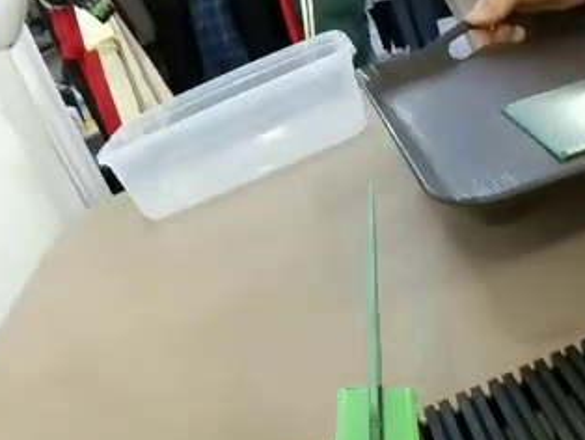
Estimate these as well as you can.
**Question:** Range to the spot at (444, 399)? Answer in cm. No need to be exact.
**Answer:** 29 centimeters

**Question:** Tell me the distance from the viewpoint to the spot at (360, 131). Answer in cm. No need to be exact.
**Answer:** 78 centimeters

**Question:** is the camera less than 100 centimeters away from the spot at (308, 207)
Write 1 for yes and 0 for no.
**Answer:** 1

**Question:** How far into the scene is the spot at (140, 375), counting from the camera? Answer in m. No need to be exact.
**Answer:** 0.47 meters

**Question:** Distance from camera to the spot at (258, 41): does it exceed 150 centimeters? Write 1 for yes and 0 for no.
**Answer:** 1

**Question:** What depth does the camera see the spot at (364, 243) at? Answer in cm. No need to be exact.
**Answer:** 51 centimeters

